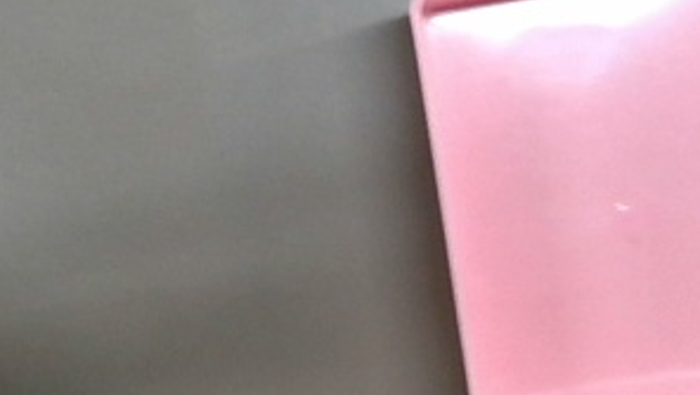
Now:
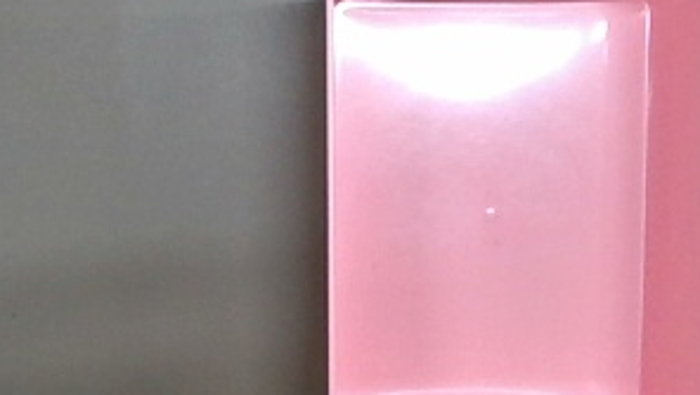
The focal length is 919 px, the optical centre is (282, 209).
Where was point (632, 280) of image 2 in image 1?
out of view
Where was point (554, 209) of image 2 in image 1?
[693, 195]
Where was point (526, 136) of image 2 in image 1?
[650, 122]
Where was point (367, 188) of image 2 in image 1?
[486, 202]
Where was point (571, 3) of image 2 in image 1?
out of view
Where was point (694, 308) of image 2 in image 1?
out of view
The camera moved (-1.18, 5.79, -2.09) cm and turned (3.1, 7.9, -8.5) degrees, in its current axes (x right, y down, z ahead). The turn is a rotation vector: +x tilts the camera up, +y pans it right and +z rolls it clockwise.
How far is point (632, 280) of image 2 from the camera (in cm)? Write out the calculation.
Match in image 1: out of view, so can't triangulate
Estimated depth ≈ 65.0 cm
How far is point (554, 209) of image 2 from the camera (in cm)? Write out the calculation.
Match in image 1: (693, 195)
Lens distortion: small
Without the rotation = (693, 195) rotated by (-3.1, -7.9, 8.5) degrees = (544, 293)
Shift in y = 293 − 209 = 84 px
Pixels from centre = 293 − 209 = 84 px
Depth = (focal length × move down − pixels from centre × move ahead) ÷ shift = (919 × 5.79 − 84 × (-2.09)) ÷ 84 = (5321.01 − (-175.56)) ÷ 84 = 5496.57 ÷ 84 = 65.4 cm
